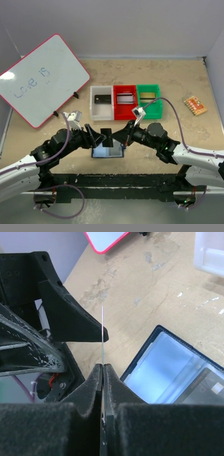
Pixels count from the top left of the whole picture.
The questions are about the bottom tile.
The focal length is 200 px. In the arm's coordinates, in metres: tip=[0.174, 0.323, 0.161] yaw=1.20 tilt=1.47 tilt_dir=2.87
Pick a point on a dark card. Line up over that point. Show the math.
Dark card: at (212, 390)
Going straight down, the gripper lands at: (193, 404)
Error right in the picture ≈ 0.027 m
Error up in the picture ≈ 0.007 m
Picture right, in the arm's axes = (cos(yaw), sin(yaw)) = (cos(1.20), sin(1.20)) = (0.362, 0.932)
Picture up, in the arm's axes = (-sin(yaw), cos(yaw)) = (-0.932, 0.362)
Move = error right × picture right + error up × picture up = 0.027 × (0.362, 0.932) + 0.007 × (-0.932, 0.362) = (0.003, 0.028) m
Goal = tip + move = (0.174, 0.323) + (0.003, 0.028) = (0.177, 0.351) m
Distance to move = √(0.003² + 0.028²) = 0.028 m
Lined up already (within 0.02 m)? 0.028 ≥ 0.02, so no
